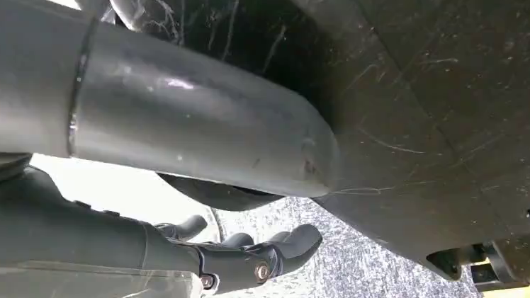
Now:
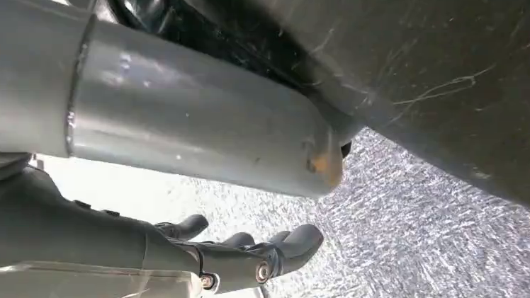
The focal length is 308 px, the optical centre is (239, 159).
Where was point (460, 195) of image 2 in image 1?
hidden
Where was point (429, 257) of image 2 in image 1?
[370, 249]
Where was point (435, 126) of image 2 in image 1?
[348, 208]
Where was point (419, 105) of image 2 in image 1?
[337, 195]
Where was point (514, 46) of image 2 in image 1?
[411, 180]
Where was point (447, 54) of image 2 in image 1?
[362, 173]
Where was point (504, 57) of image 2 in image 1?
[404, 184]
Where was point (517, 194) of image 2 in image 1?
[409, 256]
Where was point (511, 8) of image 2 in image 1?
[410, 161]
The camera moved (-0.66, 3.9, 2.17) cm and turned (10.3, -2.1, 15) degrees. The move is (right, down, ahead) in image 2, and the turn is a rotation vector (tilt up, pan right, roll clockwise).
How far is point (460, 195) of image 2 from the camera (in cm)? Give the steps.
In image 1: hidden, so can't triangulate
Depth by eye: about 64.3 cm
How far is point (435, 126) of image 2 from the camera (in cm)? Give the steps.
In image 1: (348, 208)
Lens distortion: small
Without the rotation = (348, 208) rotated by (-10.3, 2.1, -15) degrees = (382, 234)
Shift in y = 234 - 126 = 108 px
Pixels from centre = 234 - 159 = 75 px
Depth = (focal length * move down - pixels from centre * move ahead) / shift = (308 * 3.9 - 75 * 2.17) / 108 = (1201.2 - 162.75) / 108 = 1038.45 / 108 = 9.6 cm
